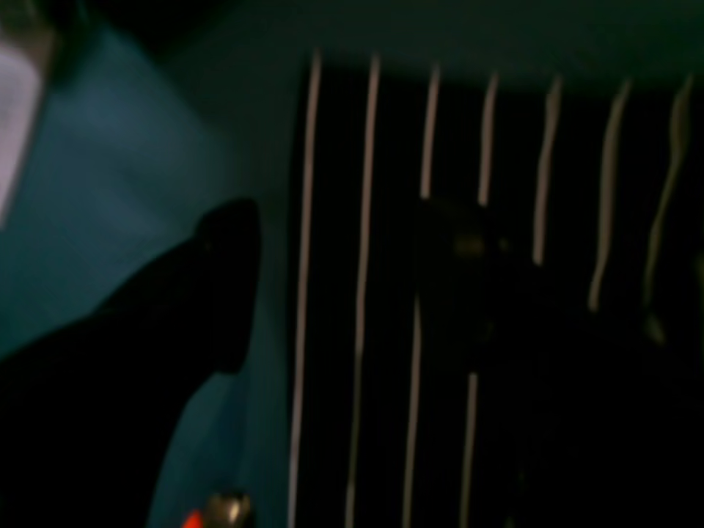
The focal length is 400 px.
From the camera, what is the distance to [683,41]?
0.599 feet

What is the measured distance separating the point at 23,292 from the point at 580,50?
0.283m

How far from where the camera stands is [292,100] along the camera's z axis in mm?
188

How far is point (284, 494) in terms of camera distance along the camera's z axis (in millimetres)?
175

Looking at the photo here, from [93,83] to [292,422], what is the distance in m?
0.184

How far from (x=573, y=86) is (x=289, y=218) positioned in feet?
0.471

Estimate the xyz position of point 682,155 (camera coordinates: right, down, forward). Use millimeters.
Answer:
(147, -49, 177)

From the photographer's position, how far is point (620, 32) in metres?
0.185

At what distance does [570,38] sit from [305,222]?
152 mm

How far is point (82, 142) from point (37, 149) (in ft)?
0.071

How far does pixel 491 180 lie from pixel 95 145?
18.5 cm

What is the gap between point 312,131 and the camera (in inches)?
7.26

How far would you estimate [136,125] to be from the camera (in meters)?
0.188

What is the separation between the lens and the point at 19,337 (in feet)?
0.597

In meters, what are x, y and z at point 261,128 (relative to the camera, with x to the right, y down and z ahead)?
(-0.043, -0.064, 0.188)

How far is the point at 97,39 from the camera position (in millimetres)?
189

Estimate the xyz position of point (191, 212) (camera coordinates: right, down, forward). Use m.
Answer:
(-0.075, -0.024, 0.186)

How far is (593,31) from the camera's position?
187 mm
